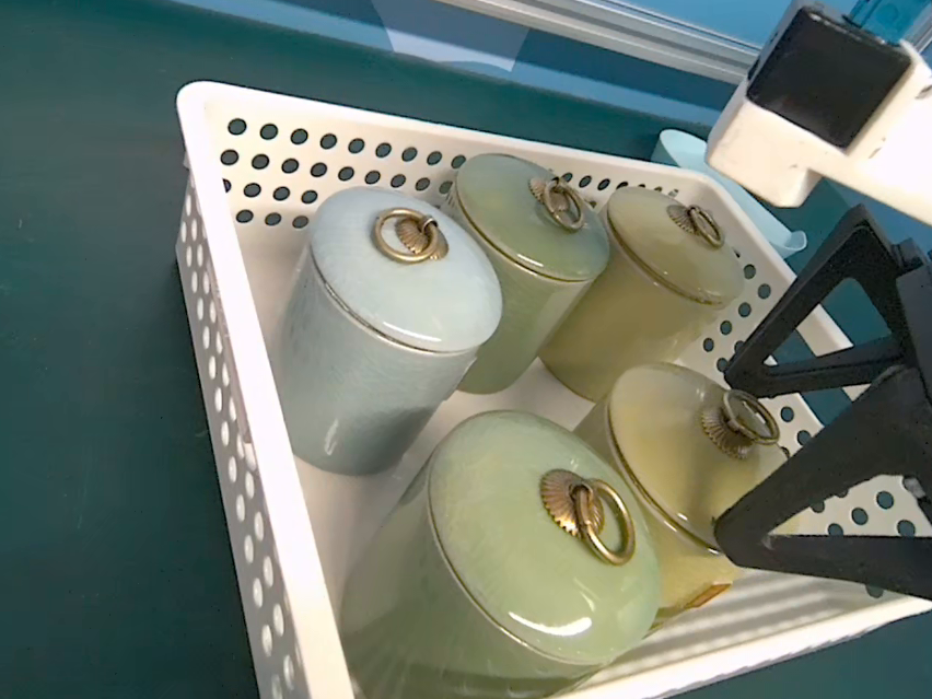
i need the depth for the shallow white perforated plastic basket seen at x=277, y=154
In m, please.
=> The camera is 0.333 metres from the shallow white perforated plastic basket seen at x=277, y=154.
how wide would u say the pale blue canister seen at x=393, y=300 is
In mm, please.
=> Looks like 69 millimetres.
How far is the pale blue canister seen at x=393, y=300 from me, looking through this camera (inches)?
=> It's about 9.8 inches away.
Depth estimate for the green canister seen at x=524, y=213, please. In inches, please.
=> I'd say 12.2 inches.
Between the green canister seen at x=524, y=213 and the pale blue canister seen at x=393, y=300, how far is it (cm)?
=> 9.0 centimetres
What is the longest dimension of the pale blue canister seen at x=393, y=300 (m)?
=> Looks like 0.106 metres.
